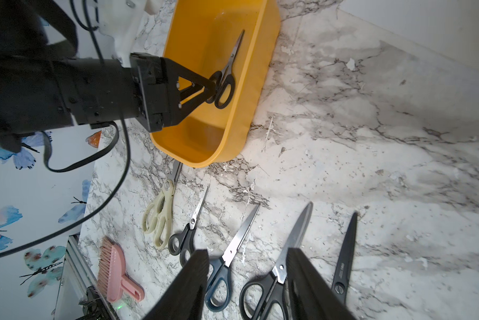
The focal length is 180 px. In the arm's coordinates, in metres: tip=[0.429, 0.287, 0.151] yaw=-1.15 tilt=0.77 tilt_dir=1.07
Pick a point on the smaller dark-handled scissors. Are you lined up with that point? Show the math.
Smaller dark-handled scissors: pixel (220, 262)
Where the gripper would land if lowered vertically: (301, 218)
Error right in the picture ≈ -0.117 m
Error up in the picture ≈ -0.070 m
Picture right, in the arm's axes = (cos(yaw), sin(yaw)) = (cos(-1.15), sin(-1.15)) = (0.408, -0.913)
Picture up, in the arm's axes = (-sin(yaw), cos(yaw)) = (0.913, 0.408)
Move = error right × picture right + error up × picture up = -0.117 × (0.408, -0.913) + (-0.070) × (0.913, 0.408) = (-0.112, 0.078) m
Target = tip + move = (0.429, 0.287) + (-0.112, 0.078) = (0.317, 0.365) m
Length of the move = √((-0.112)² + 0.078²) = 0.136 m
Lined up (within 0.02 m)? 0.136 ≥ 0.02, so no
